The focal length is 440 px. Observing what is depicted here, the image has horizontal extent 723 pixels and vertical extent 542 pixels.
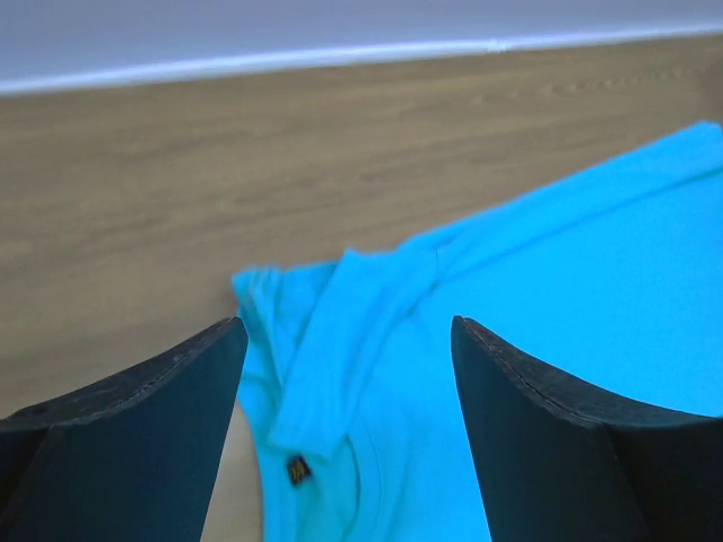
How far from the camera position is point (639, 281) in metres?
0.425

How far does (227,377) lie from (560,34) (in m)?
0.596

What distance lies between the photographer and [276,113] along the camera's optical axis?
426 millimetres

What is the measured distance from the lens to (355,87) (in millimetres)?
453

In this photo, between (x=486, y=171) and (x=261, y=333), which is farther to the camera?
(x=486, y=171)

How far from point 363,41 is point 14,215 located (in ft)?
1.209

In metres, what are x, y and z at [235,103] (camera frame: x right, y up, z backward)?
(-0.124, 0.167, -0.422)

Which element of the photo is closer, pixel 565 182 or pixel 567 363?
pixel 567 363

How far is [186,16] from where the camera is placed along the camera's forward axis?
39.9 centimetres

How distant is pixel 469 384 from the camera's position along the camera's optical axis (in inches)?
5.00

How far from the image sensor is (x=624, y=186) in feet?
1.494

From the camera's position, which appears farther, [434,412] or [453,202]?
[453,202]

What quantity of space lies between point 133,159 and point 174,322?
15.4 centimetres

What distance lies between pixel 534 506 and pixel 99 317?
0.343 meters

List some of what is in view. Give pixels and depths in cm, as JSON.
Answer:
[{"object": "small dark label", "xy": [297, 468], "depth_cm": 31.0}, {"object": "shirt", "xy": [565, 282], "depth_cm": 41.0}]

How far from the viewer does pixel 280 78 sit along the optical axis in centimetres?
44.2

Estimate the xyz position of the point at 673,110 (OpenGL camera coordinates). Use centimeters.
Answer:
(36.9, 20.0, -52.2)

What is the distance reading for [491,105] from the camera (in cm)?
47.6
